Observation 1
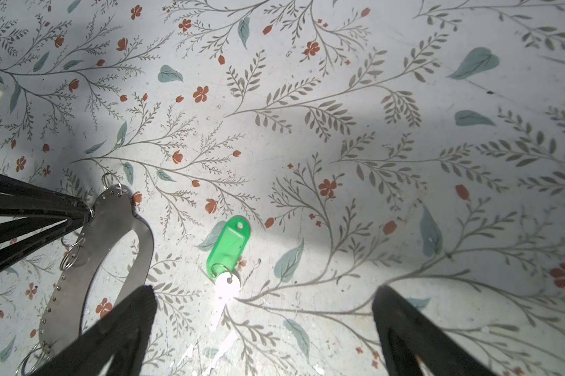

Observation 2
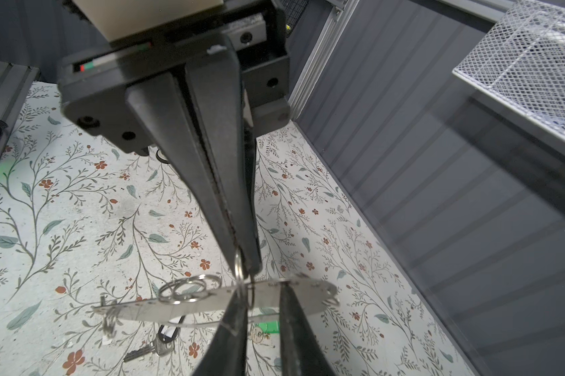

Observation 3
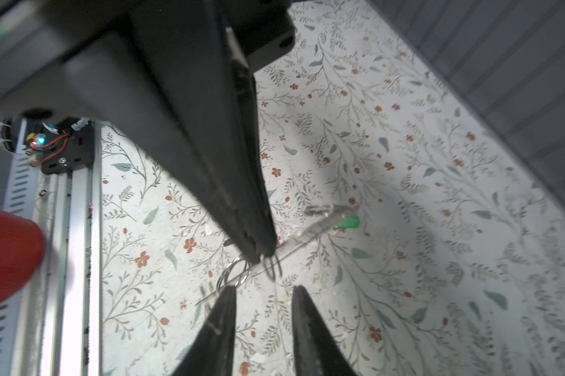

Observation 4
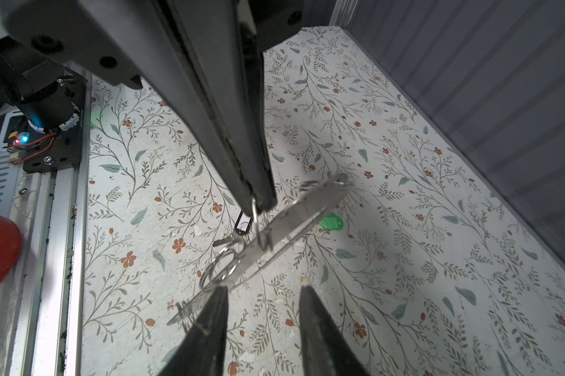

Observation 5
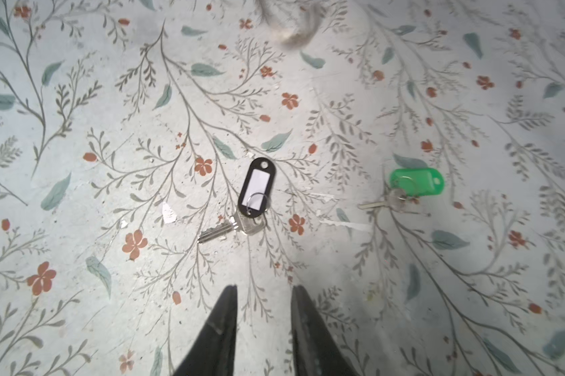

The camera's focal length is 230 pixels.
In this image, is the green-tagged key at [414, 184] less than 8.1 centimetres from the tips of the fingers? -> no
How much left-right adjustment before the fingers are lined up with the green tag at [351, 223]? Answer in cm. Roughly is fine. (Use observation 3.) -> 13 centimetres right
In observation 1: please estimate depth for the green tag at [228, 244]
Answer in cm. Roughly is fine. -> 18 centimetres
